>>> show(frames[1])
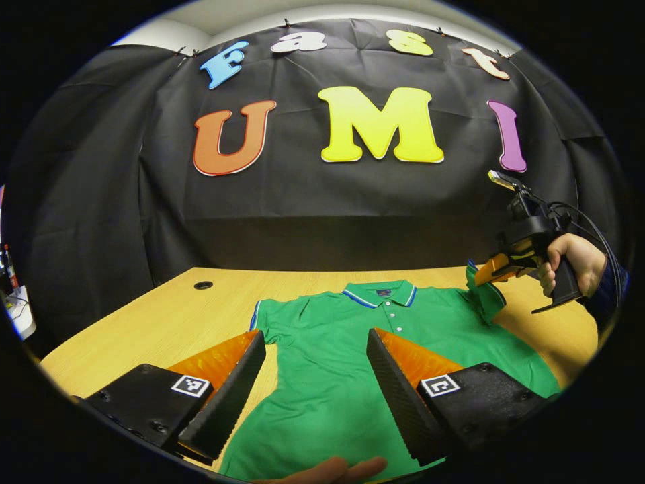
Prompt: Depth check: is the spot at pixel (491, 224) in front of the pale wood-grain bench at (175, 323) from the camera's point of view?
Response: No.

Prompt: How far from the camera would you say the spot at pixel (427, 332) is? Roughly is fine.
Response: Approx. 27 cm.

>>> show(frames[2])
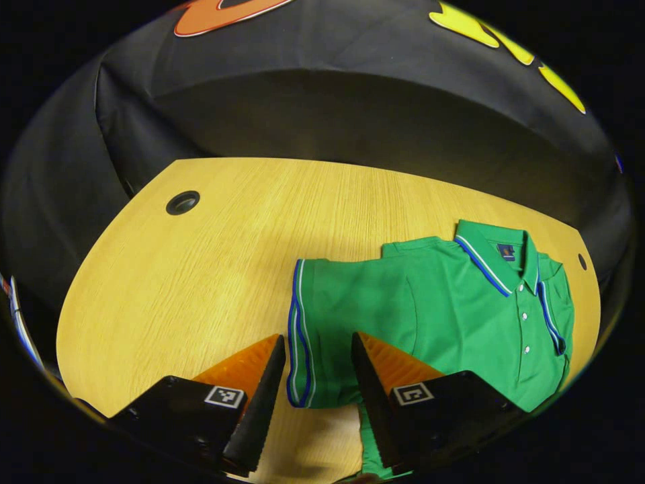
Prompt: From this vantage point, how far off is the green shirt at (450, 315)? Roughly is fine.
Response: Approx. 16 cm.

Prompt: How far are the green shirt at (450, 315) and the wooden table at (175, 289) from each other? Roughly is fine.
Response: Approx. 26 cm.

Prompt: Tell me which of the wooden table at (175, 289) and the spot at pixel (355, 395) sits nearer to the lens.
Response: The spot at pixel (355, 395).

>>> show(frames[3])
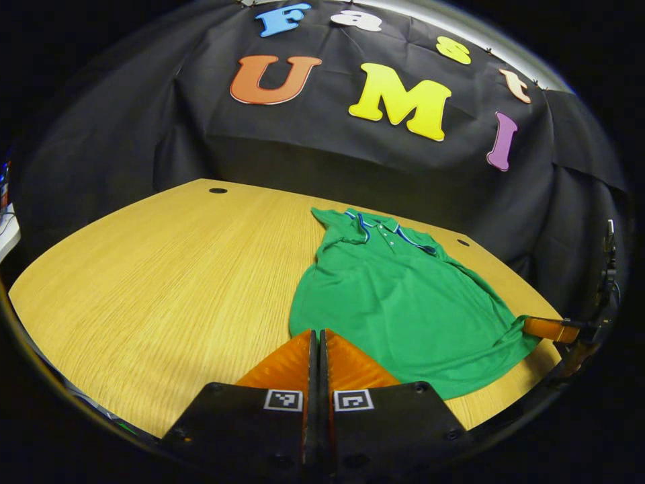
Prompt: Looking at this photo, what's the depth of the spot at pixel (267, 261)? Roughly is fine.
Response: Approx. 29 cm.

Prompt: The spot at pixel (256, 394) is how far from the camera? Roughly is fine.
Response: Approx. 6 cm.

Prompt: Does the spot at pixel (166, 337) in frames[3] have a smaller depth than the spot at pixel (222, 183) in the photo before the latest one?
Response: Yes.

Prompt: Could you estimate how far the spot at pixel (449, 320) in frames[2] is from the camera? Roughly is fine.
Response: Approx. 15 cm.

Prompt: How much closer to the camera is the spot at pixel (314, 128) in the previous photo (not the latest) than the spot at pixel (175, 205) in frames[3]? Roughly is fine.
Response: 12 cm.

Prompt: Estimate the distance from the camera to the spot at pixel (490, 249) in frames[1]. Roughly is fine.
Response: Approx. 53 cm.

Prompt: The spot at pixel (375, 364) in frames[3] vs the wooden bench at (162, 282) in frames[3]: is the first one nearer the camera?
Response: Yes.

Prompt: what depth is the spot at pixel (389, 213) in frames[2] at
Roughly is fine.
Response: Approx. 25 cm.

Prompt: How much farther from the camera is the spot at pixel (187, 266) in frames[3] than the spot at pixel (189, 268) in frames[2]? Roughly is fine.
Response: 5 cm.

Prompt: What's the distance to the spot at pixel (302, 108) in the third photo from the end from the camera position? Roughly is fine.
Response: Approx. 54 cm.

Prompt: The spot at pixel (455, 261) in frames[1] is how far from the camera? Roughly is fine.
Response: Approx. 56 cm.

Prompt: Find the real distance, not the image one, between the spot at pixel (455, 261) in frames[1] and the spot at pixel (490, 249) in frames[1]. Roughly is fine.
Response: Approx. 14 cm.

